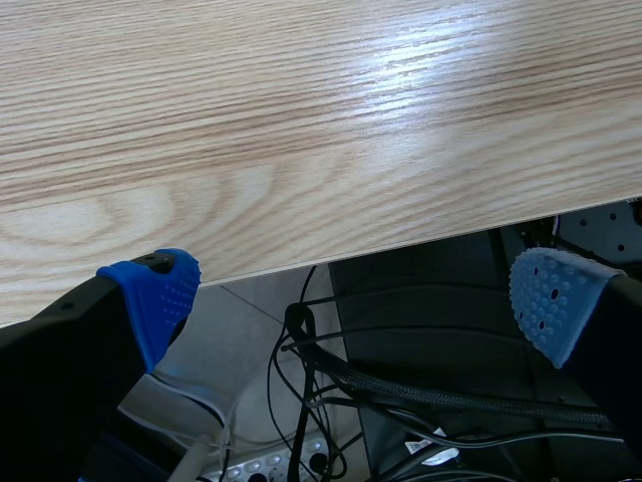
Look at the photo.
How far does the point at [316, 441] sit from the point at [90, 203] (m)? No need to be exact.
0.78 m
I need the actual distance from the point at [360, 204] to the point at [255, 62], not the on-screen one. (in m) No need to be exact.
0.06 m
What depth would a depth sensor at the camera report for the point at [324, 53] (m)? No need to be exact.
0.13 m
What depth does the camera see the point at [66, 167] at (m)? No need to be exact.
0.13 m
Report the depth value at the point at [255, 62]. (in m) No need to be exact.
0.13 m
